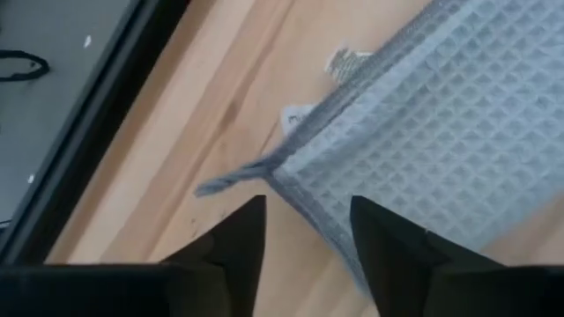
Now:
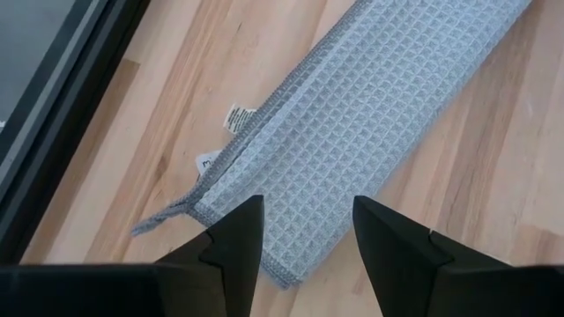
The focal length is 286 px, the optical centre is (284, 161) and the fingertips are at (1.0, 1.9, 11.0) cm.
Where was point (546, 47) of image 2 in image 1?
out of view
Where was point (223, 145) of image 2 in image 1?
[320, 98]
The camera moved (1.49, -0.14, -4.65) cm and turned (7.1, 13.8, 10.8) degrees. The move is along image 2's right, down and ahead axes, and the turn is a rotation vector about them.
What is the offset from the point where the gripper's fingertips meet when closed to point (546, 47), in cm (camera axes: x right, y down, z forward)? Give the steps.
Same point in image 1: out of view, so can't triangulate
Depth: about 18.8 cm
Right of the camera: about 17.4 cm
Down from the camera: about -7.5 cm
Offset = (right, down, depth) - fingertips = (17.4, -7.5, 18.8) - (1.0, 1.9, 11.0) = (16.4, -9.4, 7.8) cm
Is that point where the fingertips would close? no
